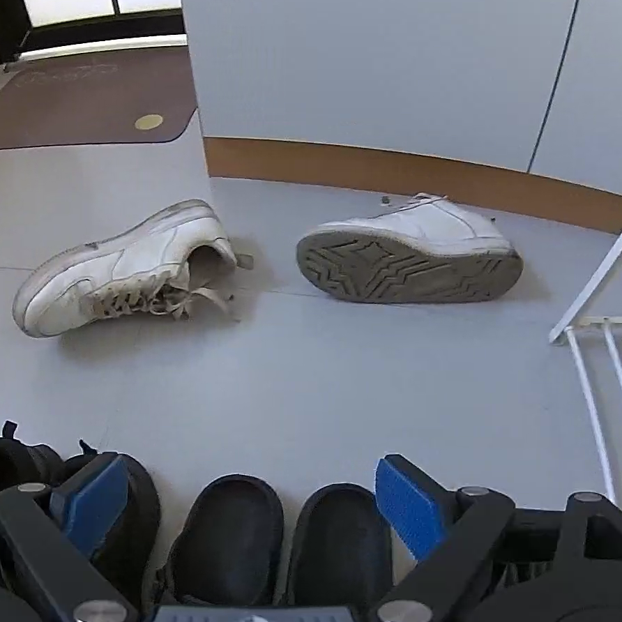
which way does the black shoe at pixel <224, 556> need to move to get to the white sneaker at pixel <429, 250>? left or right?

right

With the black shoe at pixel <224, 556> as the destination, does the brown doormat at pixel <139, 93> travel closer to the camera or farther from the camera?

closer

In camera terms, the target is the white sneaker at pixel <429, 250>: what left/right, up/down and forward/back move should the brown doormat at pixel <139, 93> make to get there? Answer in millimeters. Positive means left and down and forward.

-459, 431, -422

